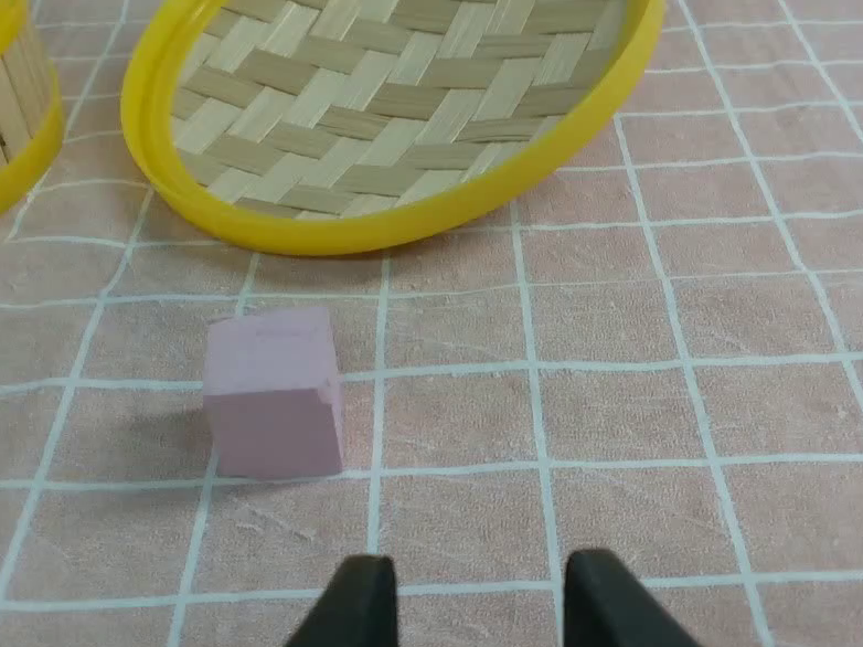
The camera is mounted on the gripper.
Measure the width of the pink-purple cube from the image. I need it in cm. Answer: 3.7
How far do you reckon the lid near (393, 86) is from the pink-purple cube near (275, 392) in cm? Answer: 19.6
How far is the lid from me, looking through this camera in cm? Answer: 41.2
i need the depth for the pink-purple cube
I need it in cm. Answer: 26.1
